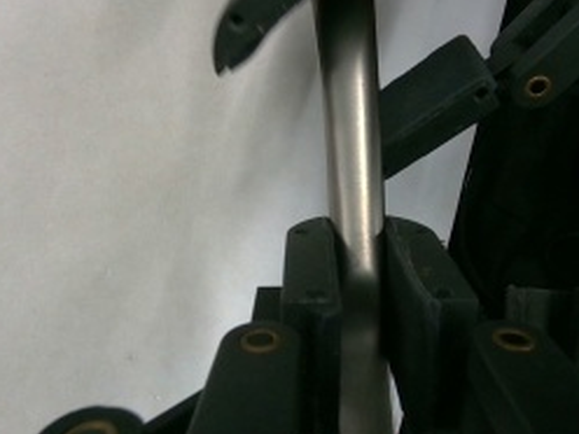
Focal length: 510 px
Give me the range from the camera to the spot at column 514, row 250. 25.5 centimetres
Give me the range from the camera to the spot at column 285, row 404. 5.4 centimetres
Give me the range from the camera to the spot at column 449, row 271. 7.4 centimetres
